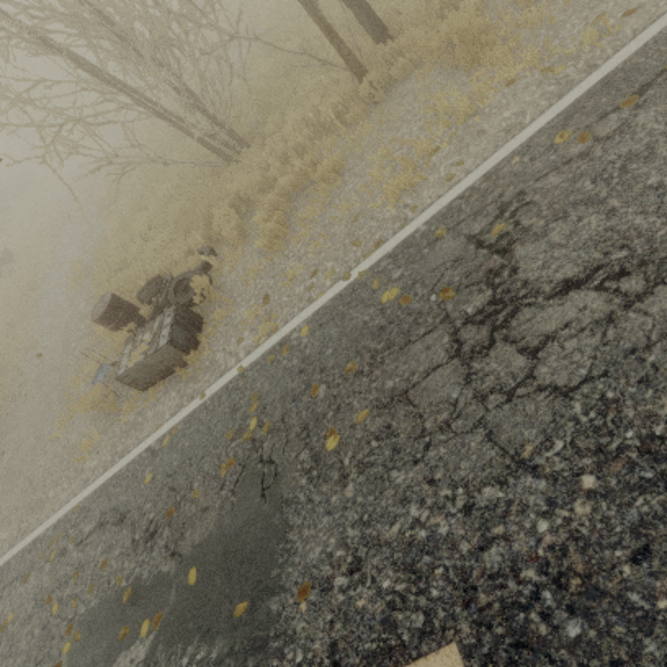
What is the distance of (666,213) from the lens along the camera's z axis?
3.63 metres

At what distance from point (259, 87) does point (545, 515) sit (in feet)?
32.8

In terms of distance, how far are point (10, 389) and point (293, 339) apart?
11.3 metres

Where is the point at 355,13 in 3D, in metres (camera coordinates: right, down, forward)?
(0.33, -4.95, 7.66)

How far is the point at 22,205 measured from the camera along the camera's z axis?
2793 centimetres

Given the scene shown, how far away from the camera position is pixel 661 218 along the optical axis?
11.9ft

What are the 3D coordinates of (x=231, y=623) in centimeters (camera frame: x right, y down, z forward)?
(-84, 234, 449)

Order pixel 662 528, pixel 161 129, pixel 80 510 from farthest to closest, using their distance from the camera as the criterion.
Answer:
pixel 161 129
pixel 80 510
pixel 662 528

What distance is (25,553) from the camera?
7.77 m

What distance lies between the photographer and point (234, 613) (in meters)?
4.49

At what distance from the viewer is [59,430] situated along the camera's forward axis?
945 cm

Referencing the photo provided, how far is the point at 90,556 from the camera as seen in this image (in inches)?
255

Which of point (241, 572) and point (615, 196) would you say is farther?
point (241, 572)

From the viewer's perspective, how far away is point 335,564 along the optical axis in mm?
4079

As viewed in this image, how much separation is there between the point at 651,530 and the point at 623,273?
5.42 ft

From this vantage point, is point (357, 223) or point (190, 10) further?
point (190, 10)

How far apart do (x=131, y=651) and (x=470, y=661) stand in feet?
11.4

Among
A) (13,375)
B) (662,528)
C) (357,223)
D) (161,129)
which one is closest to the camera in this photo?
(662,528)

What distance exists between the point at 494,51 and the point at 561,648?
5873mm

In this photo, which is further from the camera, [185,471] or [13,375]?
[13,375]

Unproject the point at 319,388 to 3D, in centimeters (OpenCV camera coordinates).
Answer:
(-14, 51, 518)

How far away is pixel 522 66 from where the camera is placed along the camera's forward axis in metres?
5.74
